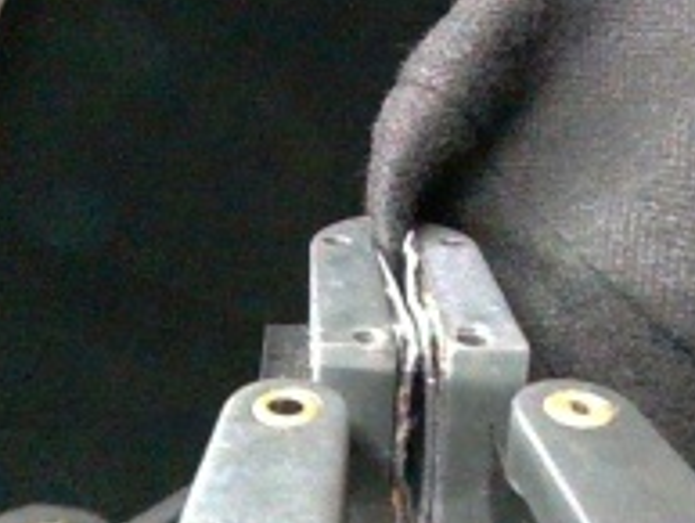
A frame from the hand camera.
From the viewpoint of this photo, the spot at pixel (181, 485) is 1340 millimetres away.
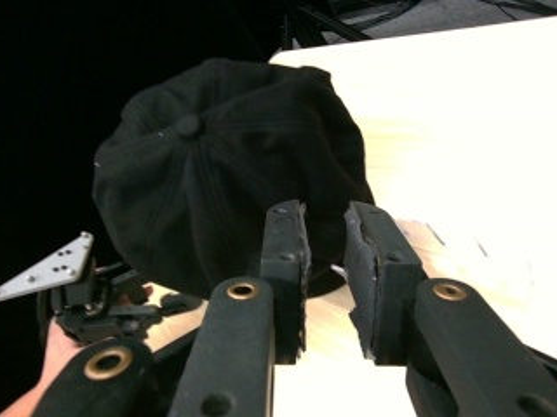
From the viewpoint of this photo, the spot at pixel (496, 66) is 432 millimetres away.
